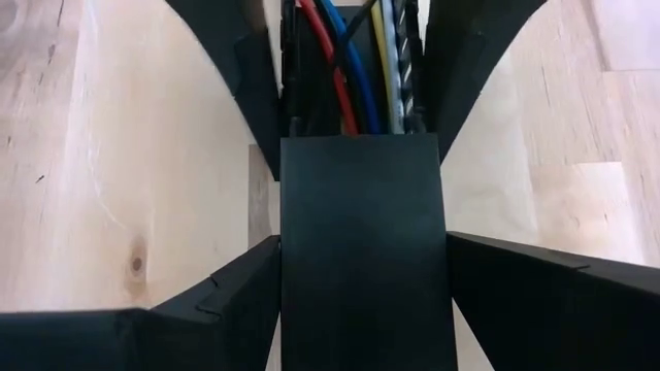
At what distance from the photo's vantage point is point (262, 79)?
0.10 meters

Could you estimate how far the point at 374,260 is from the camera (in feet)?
0.32

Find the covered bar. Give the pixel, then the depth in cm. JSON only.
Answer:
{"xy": [360, 257], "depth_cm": 9.8}

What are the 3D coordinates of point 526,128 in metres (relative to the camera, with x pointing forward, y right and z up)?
(0.160, 0.093, 0.029)

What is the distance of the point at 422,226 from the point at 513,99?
10.5 cm

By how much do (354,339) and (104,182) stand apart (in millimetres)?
138

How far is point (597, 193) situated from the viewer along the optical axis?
0.15 meters

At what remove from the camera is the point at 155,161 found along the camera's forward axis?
15.9 centimetres

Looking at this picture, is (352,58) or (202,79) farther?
(202,79)

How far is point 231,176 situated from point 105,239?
0.06 meters

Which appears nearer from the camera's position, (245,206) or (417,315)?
(417,315)

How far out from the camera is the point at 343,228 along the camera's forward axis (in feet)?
0.33

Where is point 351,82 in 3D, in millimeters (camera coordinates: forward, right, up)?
(117, 6, 37)

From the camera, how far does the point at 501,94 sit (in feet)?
0.54

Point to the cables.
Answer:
(351,71)

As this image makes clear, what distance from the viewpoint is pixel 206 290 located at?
67 mm

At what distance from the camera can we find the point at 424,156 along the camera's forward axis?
0.339 feet

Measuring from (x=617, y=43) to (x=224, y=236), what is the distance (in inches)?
8.50
